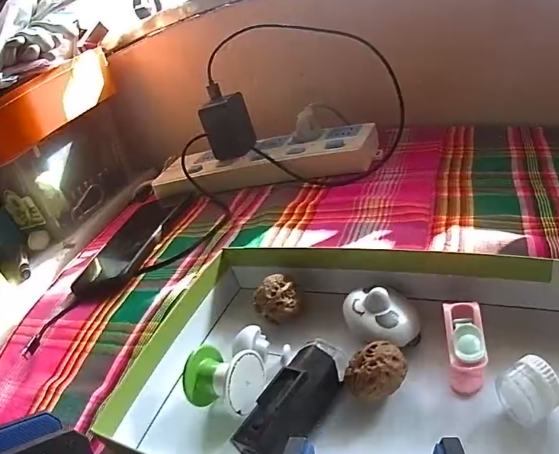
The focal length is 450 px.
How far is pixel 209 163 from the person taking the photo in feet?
1.668

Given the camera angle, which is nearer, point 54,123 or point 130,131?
point 54,123

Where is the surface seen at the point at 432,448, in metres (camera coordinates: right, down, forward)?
(0.064, 0.094, 0.166)

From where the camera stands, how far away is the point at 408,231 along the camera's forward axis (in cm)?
31.3

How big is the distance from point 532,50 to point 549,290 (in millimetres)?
325

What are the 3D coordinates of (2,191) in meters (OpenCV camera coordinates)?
(-0.408, -0.078, 0.570)

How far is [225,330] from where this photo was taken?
276 mm

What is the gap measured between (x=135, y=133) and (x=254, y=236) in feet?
1.275

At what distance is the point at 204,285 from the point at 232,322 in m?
0.030

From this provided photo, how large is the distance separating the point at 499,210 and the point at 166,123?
1.592 ft

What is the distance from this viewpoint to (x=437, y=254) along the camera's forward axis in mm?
223

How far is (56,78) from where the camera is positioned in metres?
0.498

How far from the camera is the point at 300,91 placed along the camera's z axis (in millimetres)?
537

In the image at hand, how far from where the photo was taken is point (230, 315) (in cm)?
28.8

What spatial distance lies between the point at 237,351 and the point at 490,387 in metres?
0.130

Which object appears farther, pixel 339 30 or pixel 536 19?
pixel 339 30

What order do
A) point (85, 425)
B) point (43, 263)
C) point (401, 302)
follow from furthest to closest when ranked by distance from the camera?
point (43, 263) → point (85, 425) → point (401, 302)

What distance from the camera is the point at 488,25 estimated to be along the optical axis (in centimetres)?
40.5

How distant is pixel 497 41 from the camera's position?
410mm

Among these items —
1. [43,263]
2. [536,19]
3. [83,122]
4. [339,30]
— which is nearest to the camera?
[536,19]

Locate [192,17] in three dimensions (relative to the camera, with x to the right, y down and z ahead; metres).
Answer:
(-0.124, -0.281, 0.543)

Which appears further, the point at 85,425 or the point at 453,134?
the point at 453,134

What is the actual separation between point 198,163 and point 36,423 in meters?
0.392
